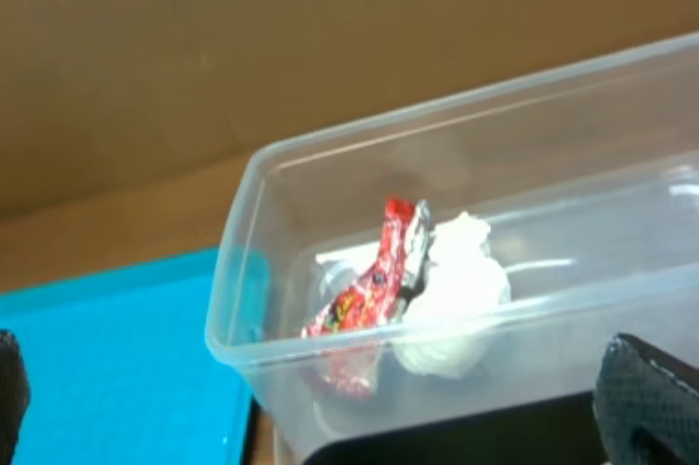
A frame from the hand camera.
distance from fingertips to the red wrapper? 11.2 inches.
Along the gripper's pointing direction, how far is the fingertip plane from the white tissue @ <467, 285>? 7.9 inches.
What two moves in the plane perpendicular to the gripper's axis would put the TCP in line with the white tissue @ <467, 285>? Right: 3.4 inches, down: 5.4 inches.
